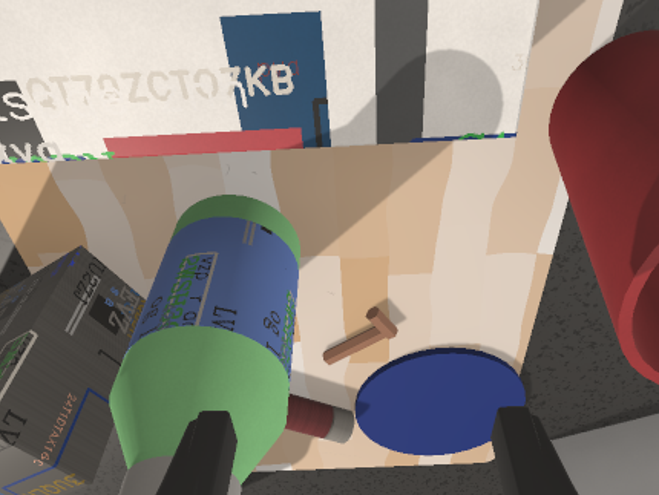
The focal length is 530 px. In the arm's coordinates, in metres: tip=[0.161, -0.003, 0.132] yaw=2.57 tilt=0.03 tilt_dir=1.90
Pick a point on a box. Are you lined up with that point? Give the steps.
Box: pixel (42, 385)
Going straight down, the gripper lands at: (351, 158)
Gap right in the image ≈ -0.104 m
Gap up in the image ≈ -0.044 m
Image right, in the arm's axes = (cos(yaw), sin(yaw)) = (cos(2.57), sin(2.57)) = (-0.841, 0.541)
Image up, in the arm's axes = (-sin(yaw), cos(yaw)) = (-0.541, -0.841)
Move = gap right × image right + gap up × image up = -0.104 × (-0.841, 0.541) + (-0.044) × (-0.541, -0.841) = (0.111, -0.019) m
Target = tip + move = (0.161, -0.003) + (0.111, -0.019) = (0.272, -0.022) m
Distance to move = √(0.111² + (-0.019)²) = 0.113 m
Lined up (within 0.02 m)? 0.113 ≥ 0.02, so no
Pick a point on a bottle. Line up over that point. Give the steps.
Bottle: pixel (209, 350)
Going straight down, the gripper lands at: (351, 158)
Gap right in the image ≈ -0.041 m
Gap up in the image ≈ -0.014 m
Image right, in the arm's axes = (cos(yaw), sin(yaw)) = (cos(2.57), sin(2.57)) = (-0.841, 0.541)
Image up, in the arm's axes = (-sin(yaw), cos(yaw)) = (-0.541, -0.841)
Move = gap right × image right + gap up × image up = -0.041 × (-0.841, 0.541) + (-0.014) × (-0.541, -0.841) = (0.042, -0.010) m
Target = tip + move = (0.161, -0.003) + (0.042, -0.010) = (0.203, -0.013) m
Distance to move = √(0.042² + (-0.010)²) = 0.043 m
Lined up already (within 0.02 m)? 0.043 ≥ 0.02, so no
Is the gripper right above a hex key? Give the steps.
Hex key: pixel (363, 337)
Going straight down, the gripper lands at: (351, 158)
Gap right in the image ≈ 0.004 m
Gap up in the image ≈ -0.089 m
Image right, in the arm's axes = (cos(yaw), sin(yaw)) = (cos(2.57), sin(2.57)) = (-0.841, 0.541)
Image up, in the arm's axes = (-sin(yaw), cos(yaw)) = (-0.541, -0.841)
Move = gap right × image right + gap up × image up = 0.004 × (-0.841, 0.541) + (-0.089) × (-0.541, -0.841) = (0.045, 0.077) m
Target = tip + move = (0.161, -0.003) + (0.045, 0.077) = (0.206, 0.074) m
Distance to move = √(0.045² + 0.077²) = 0.089 m
Lined up (within 0.02 m)? 0.089 ≥ 0.02, so no
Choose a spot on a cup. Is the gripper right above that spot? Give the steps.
Cup: pixel (647, 184)
Going straight down, the gripper lands at: (351, 158)
Gap right in the image ≈ 0.064 m
Gap up in the image ≈ 0.030 m, ignoring height (the point only appears below the landing spot because of the viewpoint)
Image right, in the arm's axes = (cos(yaw), sin(yaw)) = (cos(2.57), sin(2.57)) = (-0.841, 0.541)
Image up, in the arm's axes = (-sin(yaw), cos(yaw)) = (-0.541, -0.841)
Move = gap right × image right + gap up × image up = 0.064 × (-0.841, 0.541) + 0.030 × (-0.541, -0.841) = (-0.070, 0.009) m
Target = tip + move = (0.161, -0.003) + (-0.070, 0.009) = (0.091, 0.006) m
Distance to move = √((-0.070)² + 0.009²) = 0.071 m
Lined up (within 0.02 m)? 0.071 ≥ 0.02, so no
